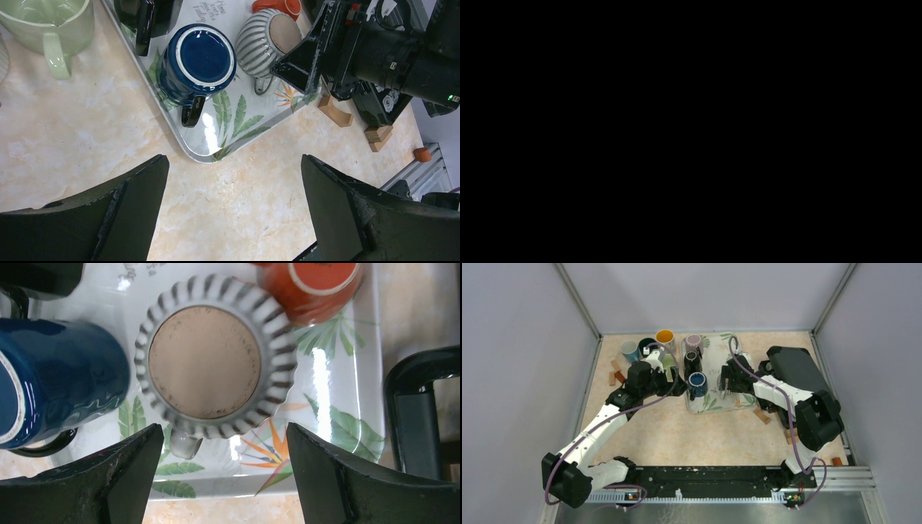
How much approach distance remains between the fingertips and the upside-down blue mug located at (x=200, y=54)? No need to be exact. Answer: 6 inches
